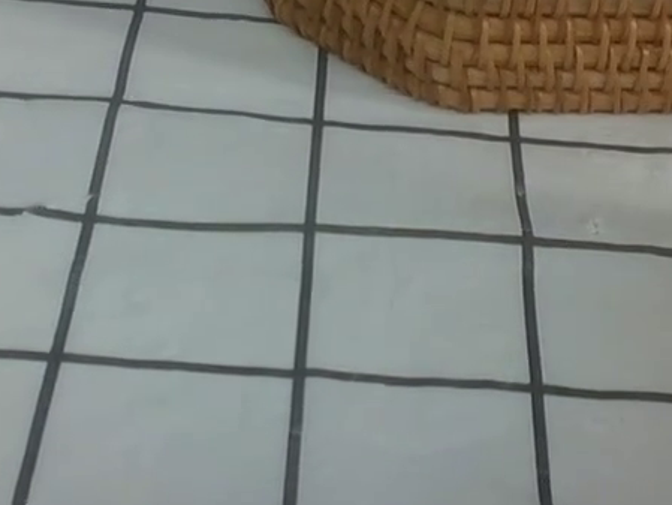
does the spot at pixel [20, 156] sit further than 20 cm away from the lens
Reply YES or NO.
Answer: YES
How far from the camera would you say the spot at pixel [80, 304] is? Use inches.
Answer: It's about 11.0 in away.
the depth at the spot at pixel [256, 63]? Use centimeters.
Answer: Approximately 33.9 cm.
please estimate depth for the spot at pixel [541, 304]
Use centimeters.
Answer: Around 28.7 cm.
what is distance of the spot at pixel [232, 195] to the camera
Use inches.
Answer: Depth: 12.0 in.
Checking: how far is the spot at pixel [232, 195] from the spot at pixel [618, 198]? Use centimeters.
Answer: Looks like 8.9 cm.
